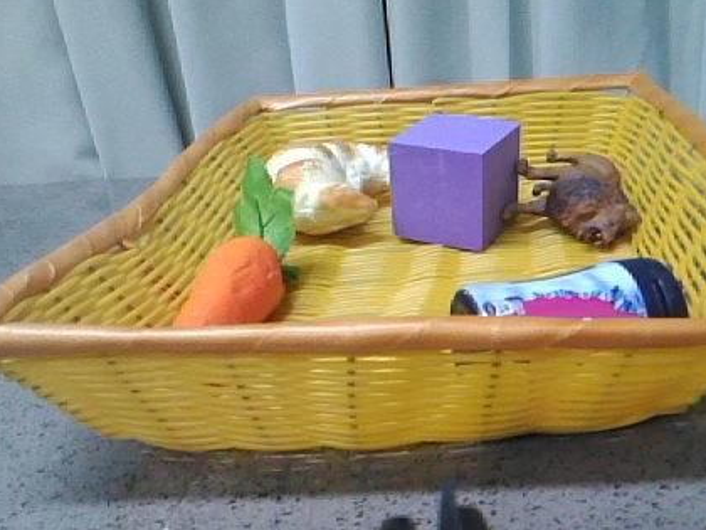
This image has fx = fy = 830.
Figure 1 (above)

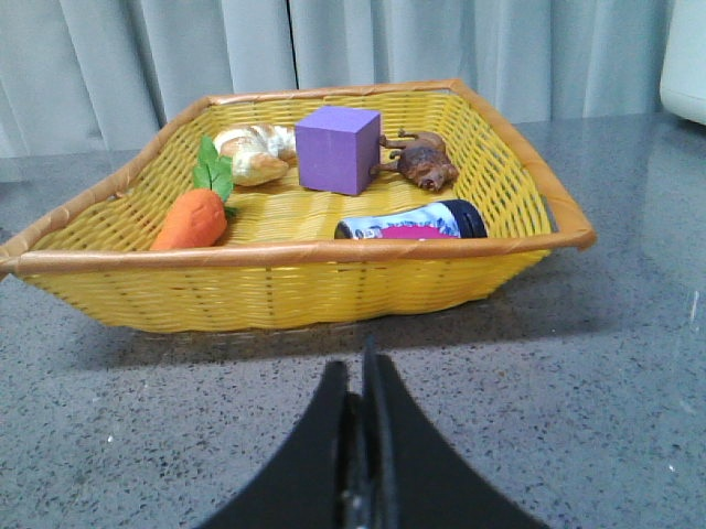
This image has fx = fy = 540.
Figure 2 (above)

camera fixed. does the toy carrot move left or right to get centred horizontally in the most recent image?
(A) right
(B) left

(A)

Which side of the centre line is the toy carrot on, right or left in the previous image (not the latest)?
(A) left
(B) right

(A)

